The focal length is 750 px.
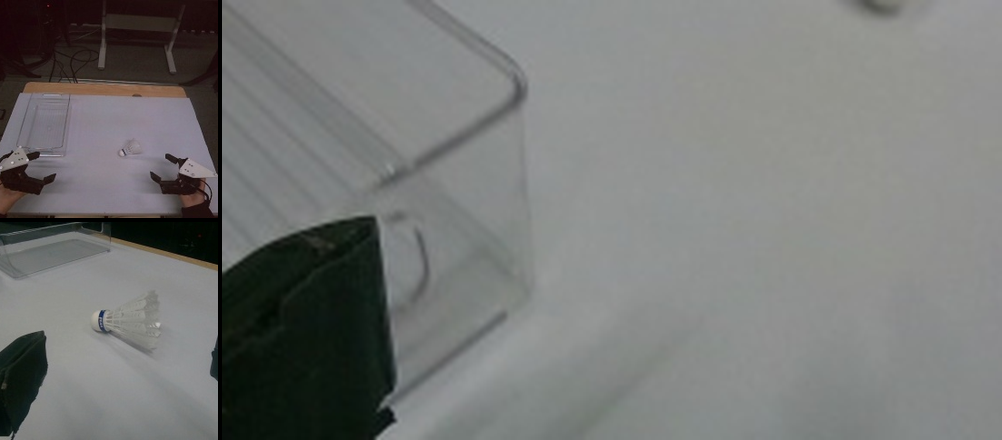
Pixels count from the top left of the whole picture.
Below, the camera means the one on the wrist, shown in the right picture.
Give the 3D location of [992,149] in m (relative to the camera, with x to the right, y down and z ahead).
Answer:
(0.142, -0.026, 0.263)

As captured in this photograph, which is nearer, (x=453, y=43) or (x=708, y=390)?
(x=453, y=43)

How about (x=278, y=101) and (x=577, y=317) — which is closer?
(x=577, y=317)

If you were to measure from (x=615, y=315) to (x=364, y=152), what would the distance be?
100mm

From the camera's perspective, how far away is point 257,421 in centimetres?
7.0

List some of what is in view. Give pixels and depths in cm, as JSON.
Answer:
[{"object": "bare white sheet", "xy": [783, 324], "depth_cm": 21.2}]

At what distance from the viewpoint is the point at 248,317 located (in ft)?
0.233

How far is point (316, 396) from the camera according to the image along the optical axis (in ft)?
0.254

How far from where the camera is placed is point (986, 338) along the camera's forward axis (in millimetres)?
212

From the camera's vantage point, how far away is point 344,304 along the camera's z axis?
82 mm

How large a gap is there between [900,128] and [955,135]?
0.83 inches

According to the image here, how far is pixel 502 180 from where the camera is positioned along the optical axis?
0.548 ft

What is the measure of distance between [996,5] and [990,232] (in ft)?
0.470

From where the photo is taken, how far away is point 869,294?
0.220 meters

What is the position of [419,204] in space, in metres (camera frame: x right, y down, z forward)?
(-0.037, -0.003, 0.149)

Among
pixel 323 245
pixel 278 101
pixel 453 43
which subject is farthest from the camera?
pixel 278 101

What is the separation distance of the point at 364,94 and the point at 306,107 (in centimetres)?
1.9

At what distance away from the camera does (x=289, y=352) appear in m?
0.074
